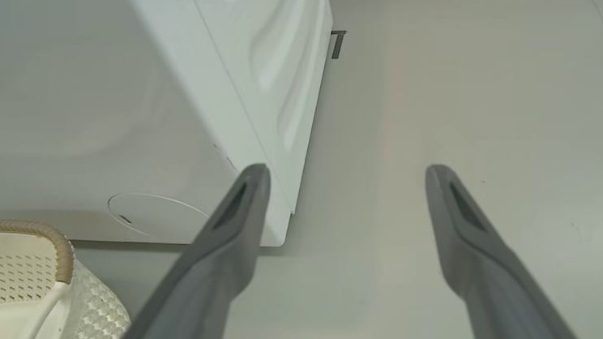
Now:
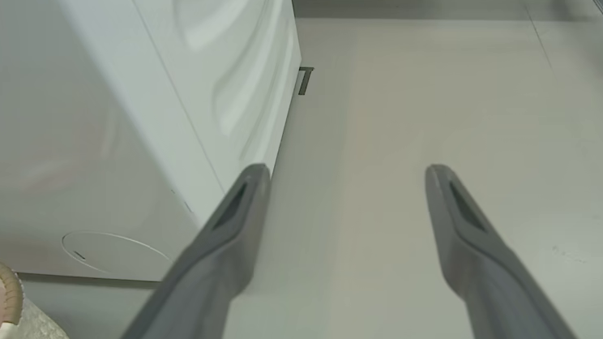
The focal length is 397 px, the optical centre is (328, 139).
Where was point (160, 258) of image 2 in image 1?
[203, 220]
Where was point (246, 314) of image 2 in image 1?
[287, 277]
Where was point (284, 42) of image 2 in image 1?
[316, 3]
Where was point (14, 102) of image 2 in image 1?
[53, 57]
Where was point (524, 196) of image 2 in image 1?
[577, 153]
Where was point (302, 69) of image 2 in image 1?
[334, 32]
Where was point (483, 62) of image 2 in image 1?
[526, 15]
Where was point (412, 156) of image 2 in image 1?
[454, 116]
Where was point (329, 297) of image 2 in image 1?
[373, 258]
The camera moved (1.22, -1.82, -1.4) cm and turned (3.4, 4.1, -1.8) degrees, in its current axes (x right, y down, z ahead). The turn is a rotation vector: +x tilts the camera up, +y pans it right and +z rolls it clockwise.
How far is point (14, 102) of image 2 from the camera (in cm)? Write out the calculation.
In image 1: (53, 57)
Lens distortion: small
Corrected for the turn = (53, 57) rotated by (-3.4, -4.1, 1.8) degrees = (15, 68)
Shift in y = 68 - 102 = -34 px
Pixels from centre = 68 - 139 = -71 px
Depth = (focal length * move down - pixels from centre * move ahead) / shift = (397 * (-1.82) - (-71) * (-1.4)) / (-34) = (-722.54 - 99.4) / (-34) = -821.94 / (-34) = 24.2 cm
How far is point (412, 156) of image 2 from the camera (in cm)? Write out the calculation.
In image 1: (454, 116)
Lens distortion: small
Corrected for the turn = (454, 116) rotated by (-3.4, -4.1, 1.8) degrees = (423, 143)
Shift in y = 143 - 156 = -13 px
Pixels from centre = 143 - 139 = 4 px
Depth = (focal length * move down - pixels from centre * move ahead) / shift = (397 * (-1.82) - 4 * (-1.4)) / (-13) = (-722.54 - (-5.6)) / (-13) = -716.94 / (-13) = 55.1 cm
